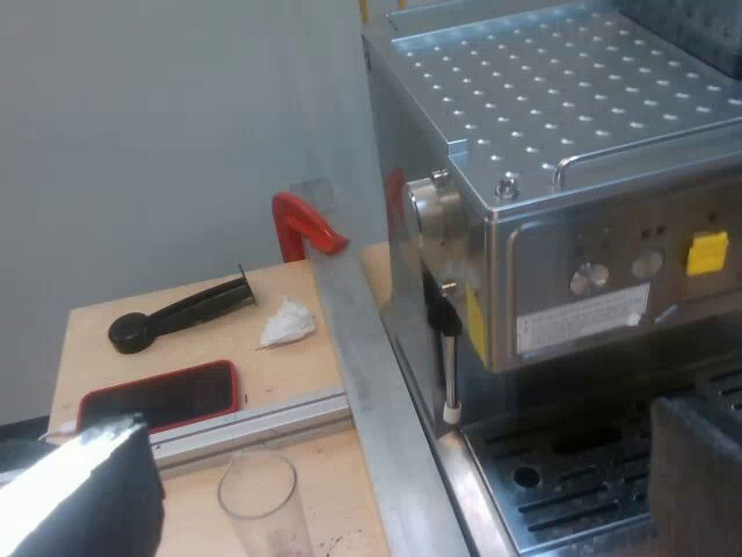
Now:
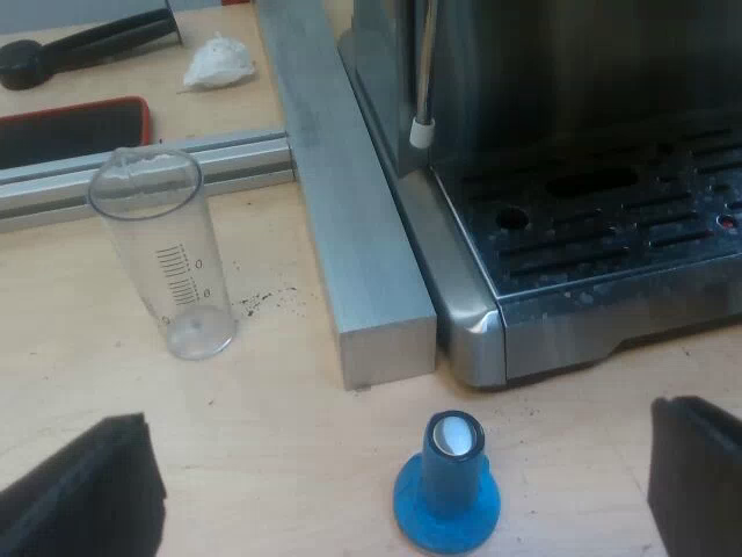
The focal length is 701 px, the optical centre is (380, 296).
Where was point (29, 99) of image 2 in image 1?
[138, 362]
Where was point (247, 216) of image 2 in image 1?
[318, 463]
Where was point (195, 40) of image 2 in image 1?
[266, 298]
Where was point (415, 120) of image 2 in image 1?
[446, 404]
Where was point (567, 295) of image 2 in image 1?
[573, 547]
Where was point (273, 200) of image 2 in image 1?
[337, 446]
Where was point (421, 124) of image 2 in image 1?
[451, 408]
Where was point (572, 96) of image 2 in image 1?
[564, 372]
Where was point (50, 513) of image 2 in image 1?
on the gripper
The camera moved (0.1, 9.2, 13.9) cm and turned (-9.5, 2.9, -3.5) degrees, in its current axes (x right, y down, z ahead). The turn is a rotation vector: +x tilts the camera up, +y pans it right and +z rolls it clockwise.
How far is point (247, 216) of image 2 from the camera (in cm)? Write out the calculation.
Match in image 1: (318, 463)
Lens distortion: small
Without the rotation = (318, 463) rotated by (9.5, -2.9, 3.5) degrees = (278, 339)
Disparity in y = 339 − 216 = 123 px
Pixels from centre = 339 − 296 = 43 px
Depth = (focal length × move down − pixels from centre × move ahead) ÷ disparity = (701 × 9.2 − 43 × 13.9) ÷ 123 = (6449.2 − 597.7) ÷ 123 = 5851.5 ÷ 123 = 47.6 cm
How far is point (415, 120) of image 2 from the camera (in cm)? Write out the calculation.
Match in image 1: (446, 404)
Lens distortion: small
Without the rotation = (446, 404) rotated by (9.5, -2.9, 3.5) degrees = (407, 289)
Disparity in y = 289 − 120 = 169 px
Pixels from centre = 289 − 296 = -7 px
Depth = (focal length × move down − pixels from centre × move ahead) ÷ disparity = (701 × 9.2 − (-7) × 13.9) ÷ 169 = (6449.2 − (-97.3)) ÷ 169 = 6546.5 ÷ 169 = 38.7 cm
